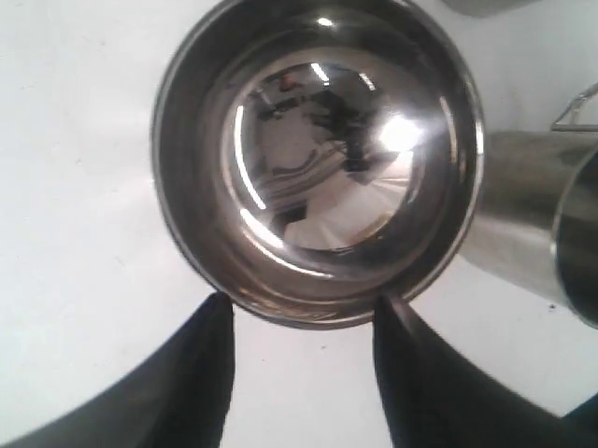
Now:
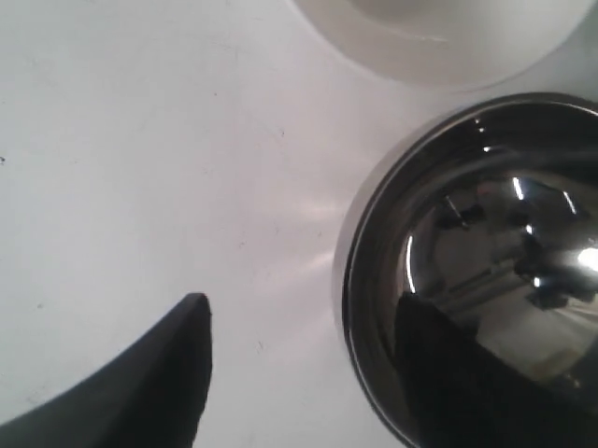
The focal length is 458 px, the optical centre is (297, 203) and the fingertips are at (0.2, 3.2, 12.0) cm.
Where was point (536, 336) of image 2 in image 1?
[359, 208]
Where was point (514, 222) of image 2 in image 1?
[324, 105]
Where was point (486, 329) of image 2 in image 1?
[317, 208]
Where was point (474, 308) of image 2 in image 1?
[304, 191]
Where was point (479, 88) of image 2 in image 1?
out of view
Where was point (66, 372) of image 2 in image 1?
out of view
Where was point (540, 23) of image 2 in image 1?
out of view
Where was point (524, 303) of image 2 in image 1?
[348, 181]
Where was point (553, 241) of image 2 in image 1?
[359, 118]
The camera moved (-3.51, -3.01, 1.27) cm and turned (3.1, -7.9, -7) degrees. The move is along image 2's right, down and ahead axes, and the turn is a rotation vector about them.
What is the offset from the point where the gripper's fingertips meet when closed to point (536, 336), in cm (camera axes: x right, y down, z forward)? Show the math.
Same point in image 1: (359, 208)
Lens distortion: small
Corrected for the turn = (359, 208) rotated by (-3.1, 7.9, 7) degrees = (422, 245)
Parallax in x = 422 - 536 = -114 px
Pixels from centre = 422 - 297 = 125 px
Depth = (focal length * move right - pixels from centre * move ahead) / parallax = (458 * (-3.51) - 125 * 1.27) / (-114) = (-1607.58 - 158.75) / (-114) = -1766.33 / (-114) = 15.5 cm
Right of the camera = (x - centre x) * depth / focal length = (536 - 297) * 15.5 / 458 = 8.1 cm
Down from the camera = (y - centre y) * depth / focal length = (336 - 203) * 15.5 / 458 = 4.5 cm
Offset = (right, down, depth) - fingertips = (8.1, 4.5, 15.5) - (0.2, 3.2, 12.0) = (7.9, 1.3, 3.5) cm
Between the fingers? no
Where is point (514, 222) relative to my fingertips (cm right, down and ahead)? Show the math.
Same point in image 1: (324, 105)
Lens distortion: small
Corrected for the turn = (324, 105) rotated by (-3.1, 7.9, 7) degrees = (398, 137)
Parallax in x = 398 - 514 = -116 px
Pixels from centre = 398 - 297 = 101 px
Depth = (focal length * move right - pixels from centre * move ahead) / parallax = (458 * (-3.51) - 101 * 1.27) / (-116) = (-1607.58 - 128.27) / (-116) = -1735.85 / (-116) = 15.0 cm
Right of the camera = (x - centre x) * depth / focal length = (514 - 297) * 15.0 / 458 = 7.1 cm
Down from the camera = (y - centre y) * depth / focal length = (222 - 203) * 15.0 / 458 = 0.6 cm
Offset = (right, down, depth) - fingertips = (7.1, 0.6, 15.0) - (0.2, 3.2, 12.0) = (6.9, -2.6, 3.0) cm
Between the fingers? no
